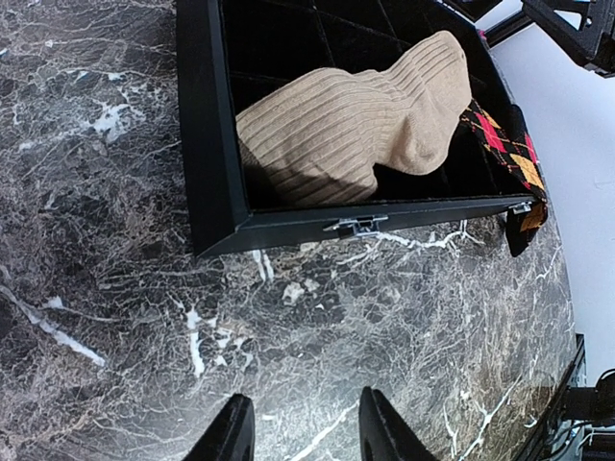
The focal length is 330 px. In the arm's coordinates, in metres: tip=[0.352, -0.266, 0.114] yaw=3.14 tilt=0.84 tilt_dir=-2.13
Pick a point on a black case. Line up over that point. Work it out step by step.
Black case: at (471, 187)
Going straight down, the gripper lands at: (214, 364)
Gap right in the image ≈ 0.229 m
Gap up in the image ≈ 0.143 m
Image right, in the arm's axes = (cos(yaw), sin(yaw)) = (cos(3.14), sin(3.14)) = (-1.000, 0.002)
Image up, in the arm's axes = (-sin(yaw), cos(yaw)) = (-0.002, -1.000)
Move = gap right × image right + gap up × image up = 0.229 × (-1.000, 0.002) + 0.143 × (-0.002, -1.000) = (-0.229, -0.143) m
New position = tip + move = (0.352, -0.266) + (-0.229, -0.143) = (0.123, -0.409) m
Distance to move = √((-0.229)² + (-0.143)²) = 0.270 m
Lined up to begin with (within 0.02 m)? 0.270 ≥ 0.02, so no
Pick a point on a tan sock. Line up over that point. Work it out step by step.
Tan sock: at (317, 134)
Going straight down, the gripper lands at: (214, 364)
Gap right in the image ≈ 0.037 m
Gap up in the image ≈ 0.125 m
Image right, in the arm's axes = (cos(yaw), sin(yaw)) = (cos(3.14), sin(3.14)) = (-1.000, 0.002)
Image up, in the arm's axes = (-sin(yaw), cos(yaw)) = (-0.002, -1.000)
Move = gap right × image right + gap up × image up = 0.037 × (-1.000, 0.002) + 0.125 × (-0.002, -1.000) = (-0.037, -0.125) m
New position = tip + move = (0.352, -0.266) + (-0.037, -0.125) = (0.315, -0.391) m
Distance to move = √((-0.037)² + (-0.125)²) = 0.130 m
Lined up to begin with (within 0.02 m)? 0.130 ≥ 0.02, so no
